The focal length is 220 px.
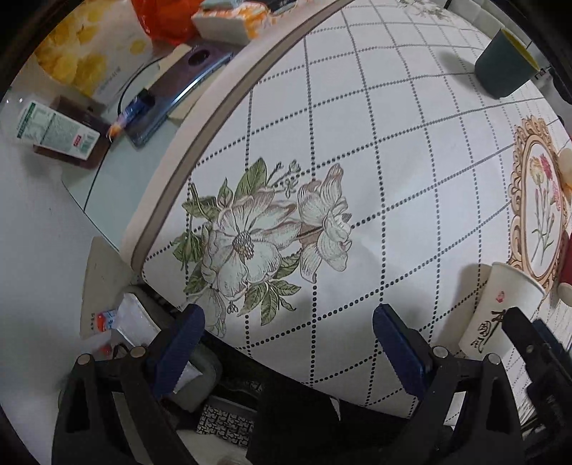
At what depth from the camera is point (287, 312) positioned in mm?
181

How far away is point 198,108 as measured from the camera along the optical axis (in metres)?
0.188

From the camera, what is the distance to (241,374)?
628 millimetres

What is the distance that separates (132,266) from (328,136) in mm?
242

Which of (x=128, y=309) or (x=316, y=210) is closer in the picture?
(x=316, y=210)

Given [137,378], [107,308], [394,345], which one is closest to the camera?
[137,378]

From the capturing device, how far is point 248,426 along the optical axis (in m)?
0.485

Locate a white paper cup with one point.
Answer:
[500, 308]

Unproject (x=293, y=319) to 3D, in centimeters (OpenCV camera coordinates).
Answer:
(0.5, 6.6, 18.1)

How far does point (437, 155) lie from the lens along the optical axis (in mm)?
166

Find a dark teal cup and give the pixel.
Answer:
(502, 67)

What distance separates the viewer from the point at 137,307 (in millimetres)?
499

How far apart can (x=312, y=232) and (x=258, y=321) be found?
0.294 ft

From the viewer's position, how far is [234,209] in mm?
187

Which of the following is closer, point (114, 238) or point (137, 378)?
point (137, 378)

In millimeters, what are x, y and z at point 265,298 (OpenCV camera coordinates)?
(-19, 48, 184)

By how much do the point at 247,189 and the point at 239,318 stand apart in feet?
0.376

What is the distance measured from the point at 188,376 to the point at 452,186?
2.272 feet

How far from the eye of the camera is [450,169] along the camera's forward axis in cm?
16.4

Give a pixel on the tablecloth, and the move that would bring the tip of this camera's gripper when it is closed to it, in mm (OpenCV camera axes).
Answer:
[357,142], offset (63, -124, 45)
